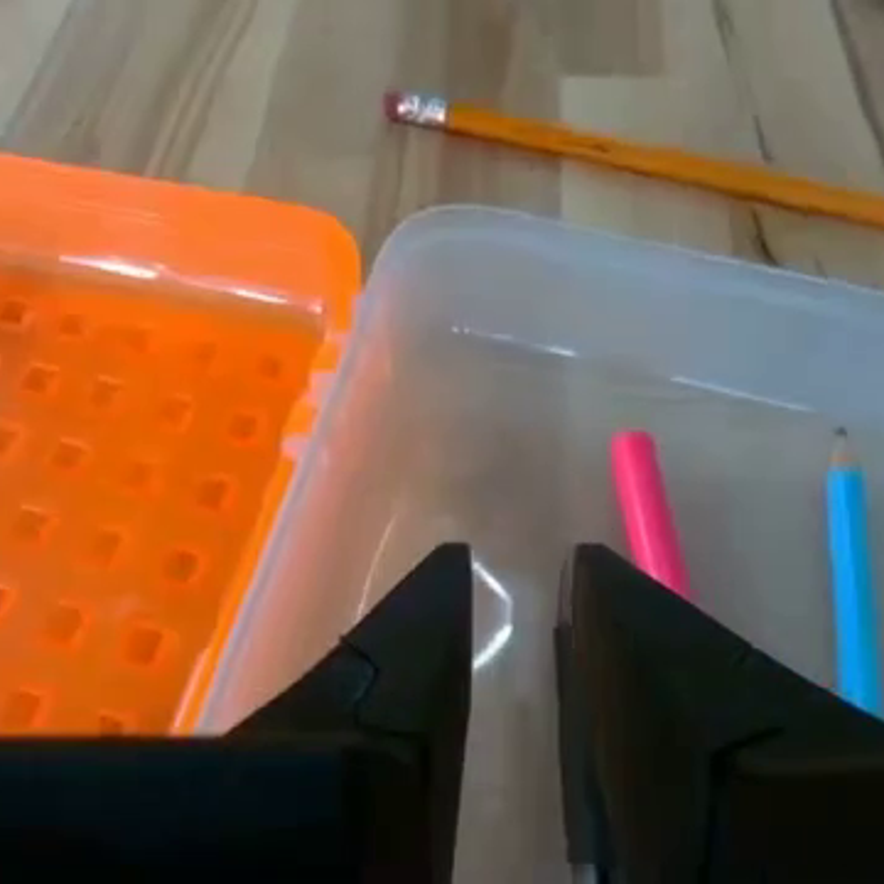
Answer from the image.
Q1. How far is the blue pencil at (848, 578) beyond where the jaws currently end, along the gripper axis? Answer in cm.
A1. I'd say 3.9 centimeters.

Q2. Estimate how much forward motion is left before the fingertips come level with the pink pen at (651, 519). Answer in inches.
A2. Around 1.7 inches forward.

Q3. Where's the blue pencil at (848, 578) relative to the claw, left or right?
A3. From what I can see, right.

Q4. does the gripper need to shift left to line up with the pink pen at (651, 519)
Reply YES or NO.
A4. NO

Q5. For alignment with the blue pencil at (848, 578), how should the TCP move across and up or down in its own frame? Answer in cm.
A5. It's 6.5 centimeters right and 2.1 centimeters down in the gripper's frame.

